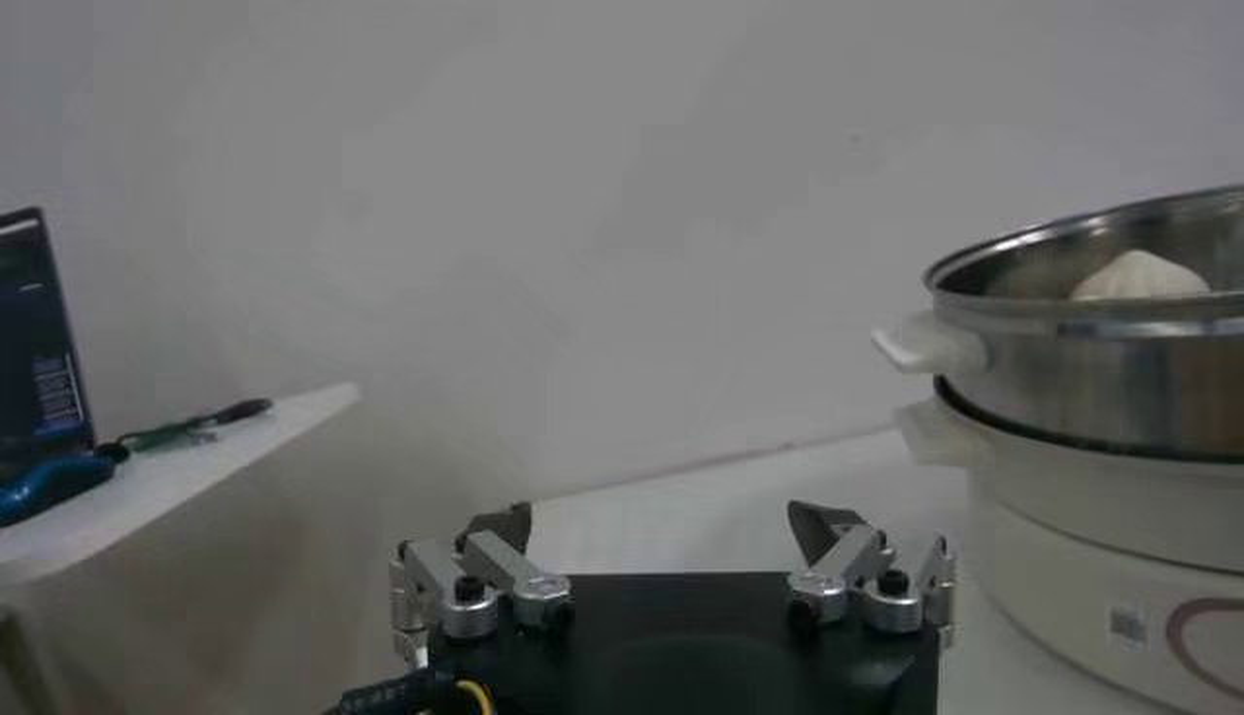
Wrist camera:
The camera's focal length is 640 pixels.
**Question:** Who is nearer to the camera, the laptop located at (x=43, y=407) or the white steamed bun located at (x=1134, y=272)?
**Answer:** the white steamed bun

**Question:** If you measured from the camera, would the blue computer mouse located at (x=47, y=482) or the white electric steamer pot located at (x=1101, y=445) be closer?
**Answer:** the white electric steamer pot

